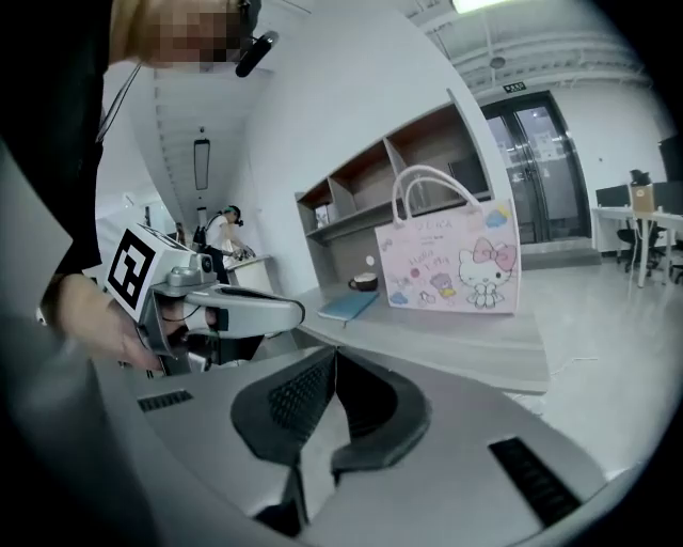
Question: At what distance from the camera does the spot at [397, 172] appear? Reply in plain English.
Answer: 46.1 centimetres.

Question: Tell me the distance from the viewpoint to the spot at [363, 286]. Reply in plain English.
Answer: About 69.8 centimetres from the camera.

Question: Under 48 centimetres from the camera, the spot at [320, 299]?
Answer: no

